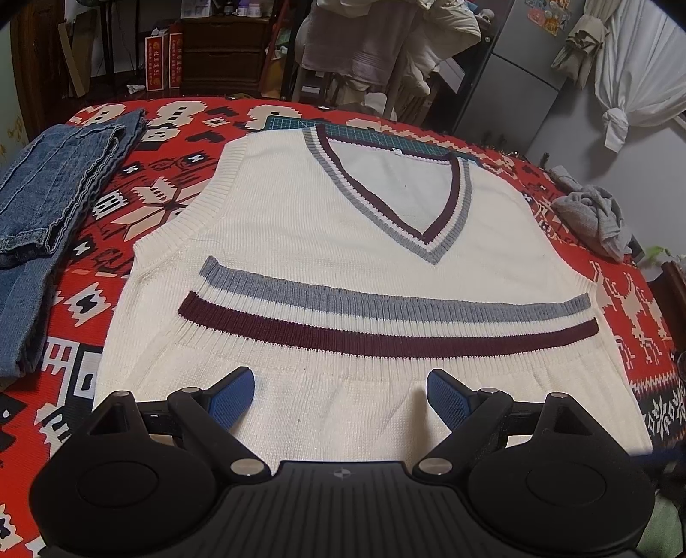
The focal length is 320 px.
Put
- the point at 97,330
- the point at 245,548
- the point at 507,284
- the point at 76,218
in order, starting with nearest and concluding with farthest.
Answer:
the point at 245,548 → the point at 97,330 → the point at 76,218 → the point at 507,284

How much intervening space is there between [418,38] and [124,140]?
3.000 ft

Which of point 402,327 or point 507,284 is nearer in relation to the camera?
point 402,327

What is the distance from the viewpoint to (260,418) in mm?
143

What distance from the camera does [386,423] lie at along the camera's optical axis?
155mm

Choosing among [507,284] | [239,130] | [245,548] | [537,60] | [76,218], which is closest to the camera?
[245,548]

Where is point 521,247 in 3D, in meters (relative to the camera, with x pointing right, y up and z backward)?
(0.178, 0.053, -0.280)

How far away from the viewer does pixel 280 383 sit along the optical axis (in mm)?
156

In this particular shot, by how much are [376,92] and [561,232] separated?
1442mm

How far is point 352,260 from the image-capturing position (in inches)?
8.52

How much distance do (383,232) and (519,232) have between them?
165 mm

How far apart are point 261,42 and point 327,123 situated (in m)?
1.398

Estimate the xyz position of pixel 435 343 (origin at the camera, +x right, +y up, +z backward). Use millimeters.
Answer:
(58, -27, -190)

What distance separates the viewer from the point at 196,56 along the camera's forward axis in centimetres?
120.2

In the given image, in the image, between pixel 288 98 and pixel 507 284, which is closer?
pixel 507 284

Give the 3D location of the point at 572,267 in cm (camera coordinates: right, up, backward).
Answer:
(27.3, 3.9, -30.6)

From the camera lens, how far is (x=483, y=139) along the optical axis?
146.5 centimetres

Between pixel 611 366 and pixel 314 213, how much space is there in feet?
0.993

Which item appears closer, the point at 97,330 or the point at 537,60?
the point at 97,330

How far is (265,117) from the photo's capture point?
1.105 ft

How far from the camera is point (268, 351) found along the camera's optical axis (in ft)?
0.538

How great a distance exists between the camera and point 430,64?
78.0 centimetres

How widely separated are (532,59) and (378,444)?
181.5 centimetres
